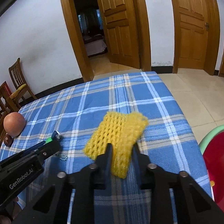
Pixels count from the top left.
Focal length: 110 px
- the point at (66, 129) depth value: 7.1 inches
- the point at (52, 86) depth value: 59.9 inches
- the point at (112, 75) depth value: 63.5 inches
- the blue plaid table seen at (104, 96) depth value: 8.7 inches
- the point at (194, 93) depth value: 37.8 inches
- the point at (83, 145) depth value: 5.9 inches
